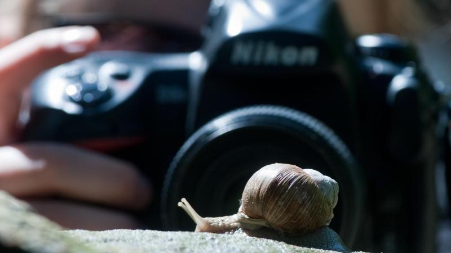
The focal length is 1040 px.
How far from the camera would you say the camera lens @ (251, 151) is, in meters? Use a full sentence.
The estimated depth of the camera lens @ (251, 151) from the camera is 0.340 meters.
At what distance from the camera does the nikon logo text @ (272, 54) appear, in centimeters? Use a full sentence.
The range from the camera to the nikon logo text @ (272, 54) is 38.1 centimeters.
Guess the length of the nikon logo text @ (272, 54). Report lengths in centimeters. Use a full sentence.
At its longest, the nikon logo text @ (272, 54) measures roughly 3.2 centimeters.
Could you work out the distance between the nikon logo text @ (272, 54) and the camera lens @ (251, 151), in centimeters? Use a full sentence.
A straight line from the nikon logo text @ (272, 54) to the camera lens @ (251, 151) would be 5.4 centimeters long.
